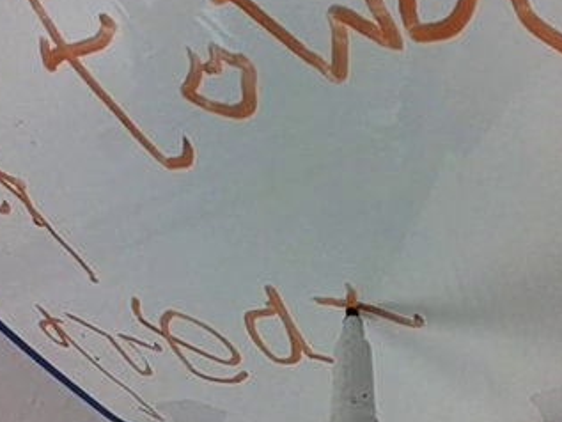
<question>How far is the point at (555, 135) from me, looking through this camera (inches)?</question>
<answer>3.5in</answer>
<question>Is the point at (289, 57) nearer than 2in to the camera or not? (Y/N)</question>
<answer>N</answer>
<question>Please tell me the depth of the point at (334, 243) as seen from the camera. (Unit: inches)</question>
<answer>4.9in</answer>
